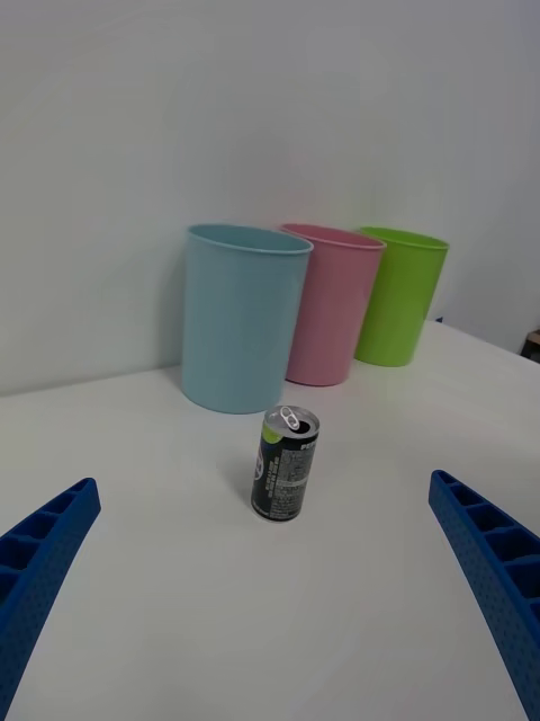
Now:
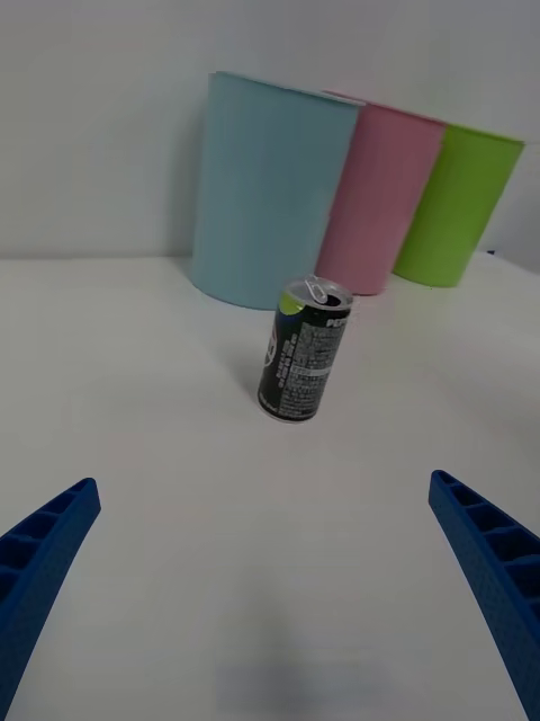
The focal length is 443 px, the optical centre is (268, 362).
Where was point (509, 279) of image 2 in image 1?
[455, 348]
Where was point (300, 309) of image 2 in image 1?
[280, 439]
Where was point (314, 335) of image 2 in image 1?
[292, 456]
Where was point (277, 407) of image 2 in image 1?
[268, 512]
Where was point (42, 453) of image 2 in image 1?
[87, 579]
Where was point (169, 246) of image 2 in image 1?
[159, 358]
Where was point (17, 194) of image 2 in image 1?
[30, 338]
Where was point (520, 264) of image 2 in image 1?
[466, 326]
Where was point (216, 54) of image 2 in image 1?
[190, 210]
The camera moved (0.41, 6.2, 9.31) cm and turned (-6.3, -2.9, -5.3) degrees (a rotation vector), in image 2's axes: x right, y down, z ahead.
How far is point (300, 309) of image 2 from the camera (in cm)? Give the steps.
Same point in image 1: (280, 439)
Lens distortion: small
Without the rotation = (280, 439) rotated by (6.3, 2.9, 5.3) degrees = (297, 392)
Disparity in y = 392 − 309 = 83 px
Pixels from centre = 392 − 362 = 30 px
Depth = (focal length × move down − pixels from centre × move ahead) / disparity = (443 × 6.2 − 30 × 9.31) / 83 = (2746.6 − 279.3) / 83 = 2467.3 / 83 = 29.7 cm
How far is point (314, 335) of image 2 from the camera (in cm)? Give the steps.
Same point in image 1: (292, 456)
Lens distortion: small
Without the rotation = (292, 456) rotated by (6.3, 2.9, 5.3) degrees = (307, 409)
Disparity in y = 409 − 335 = 74 px
Pixels from centre = 409 − 362 = 47 px
Depth = (focal length × move down − pixels from centre × move ahead) / disparity = (443 × 6.2 − 47 × 9.31) / 74 = (2746.6 − 437.57) / 74 = 2309.03 / 74 = 31.2 cm
